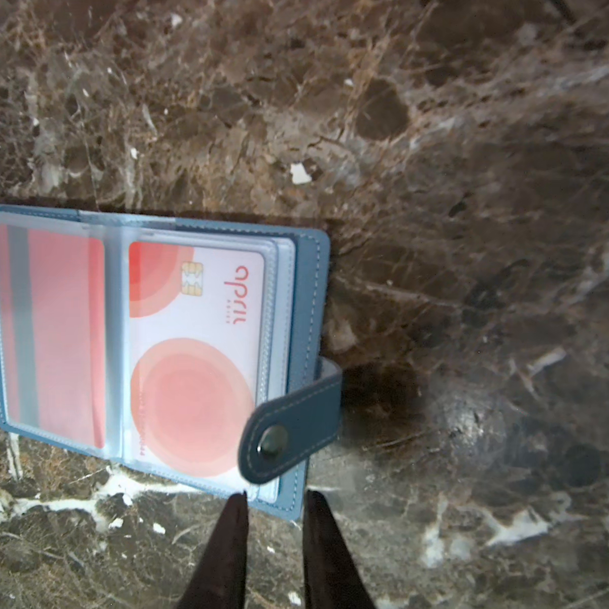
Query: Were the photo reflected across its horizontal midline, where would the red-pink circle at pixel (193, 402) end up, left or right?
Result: left
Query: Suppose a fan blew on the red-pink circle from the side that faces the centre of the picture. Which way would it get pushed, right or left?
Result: left
